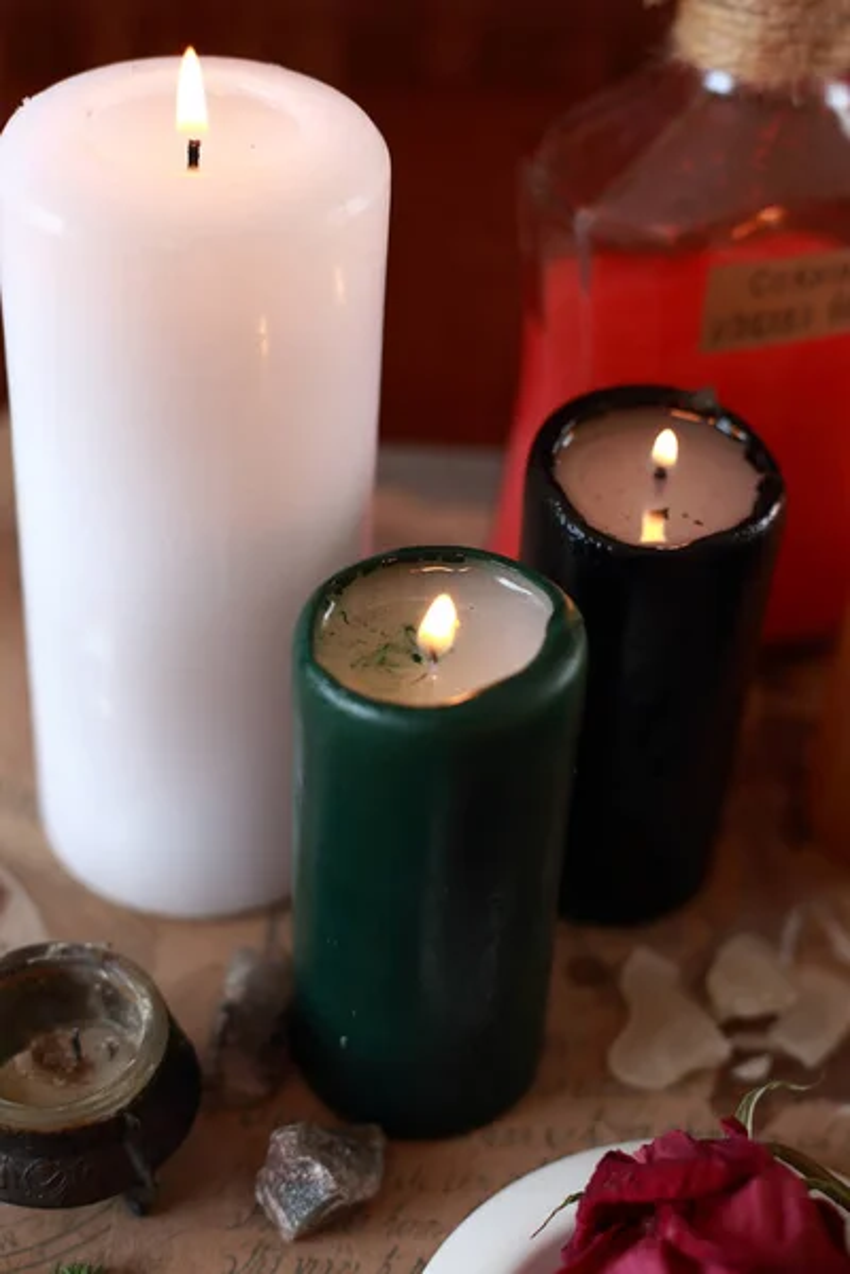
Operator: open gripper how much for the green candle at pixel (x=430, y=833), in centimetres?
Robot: 4.7
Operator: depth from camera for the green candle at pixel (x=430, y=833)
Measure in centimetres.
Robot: 44.5
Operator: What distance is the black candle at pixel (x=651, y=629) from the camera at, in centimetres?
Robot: 49.0
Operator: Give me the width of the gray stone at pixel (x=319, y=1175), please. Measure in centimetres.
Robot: 2.5
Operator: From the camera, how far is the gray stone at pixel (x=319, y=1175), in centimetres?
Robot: 46.7
